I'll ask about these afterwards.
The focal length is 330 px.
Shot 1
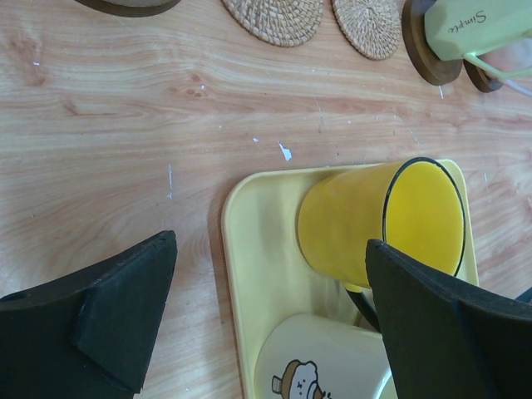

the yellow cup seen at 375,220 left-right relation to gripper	right
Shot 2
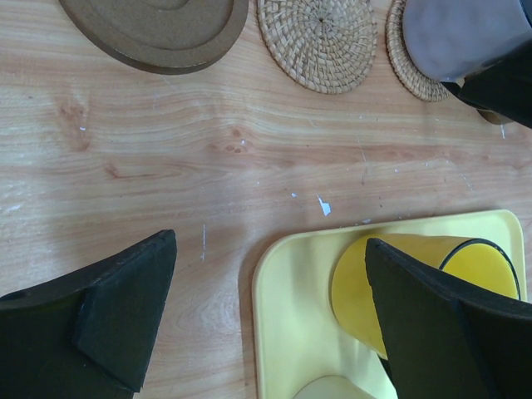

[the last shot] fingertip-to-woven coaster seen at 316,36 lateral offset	1.2 in right
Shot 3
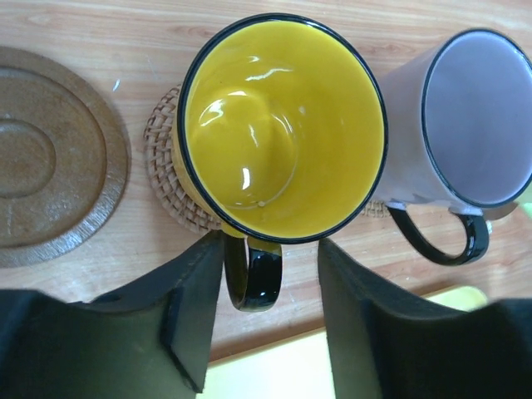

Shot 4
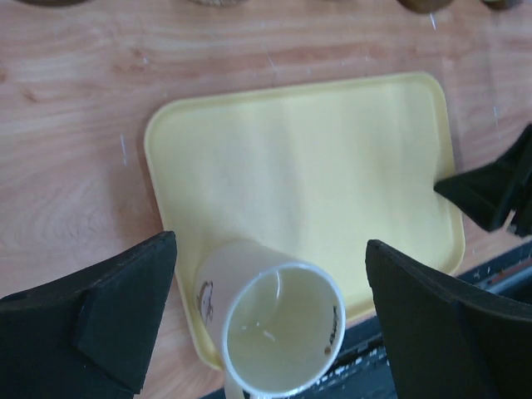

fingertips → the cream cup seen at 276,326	5.4 in
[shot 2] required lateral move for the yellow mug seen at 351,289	right
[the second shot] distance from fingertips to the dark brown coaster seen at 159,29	5.4 in
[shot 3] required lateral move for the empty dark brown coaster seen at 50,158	left
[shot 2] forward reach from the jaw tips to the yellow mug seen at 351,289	0.6 in
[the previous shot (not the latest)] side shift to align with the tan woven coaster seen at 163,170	2.5 in left
